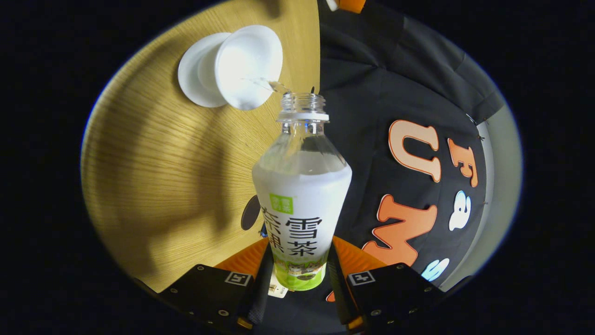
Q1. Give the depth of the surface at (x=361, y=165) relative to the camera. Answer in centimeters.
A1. 53.8cm

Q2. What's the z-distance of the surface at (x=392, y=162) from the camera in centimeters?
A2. 50.5cm

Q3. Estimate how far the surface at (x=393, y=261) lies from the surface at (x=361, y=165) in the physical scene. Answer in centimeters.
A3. 46.8cm

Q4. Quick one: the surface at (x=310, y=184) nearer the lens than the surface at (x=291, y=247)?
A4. yes

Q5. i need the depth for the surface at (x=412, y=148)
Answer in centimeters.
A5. 48.9cm

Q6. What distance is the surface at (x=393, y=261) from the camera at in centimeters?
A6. 39.5cm

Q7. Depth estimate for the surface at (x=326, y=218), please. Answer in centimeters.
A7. 8.5cm

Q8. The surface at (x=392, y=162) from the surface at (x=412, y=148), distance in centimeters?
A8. 12.7cm

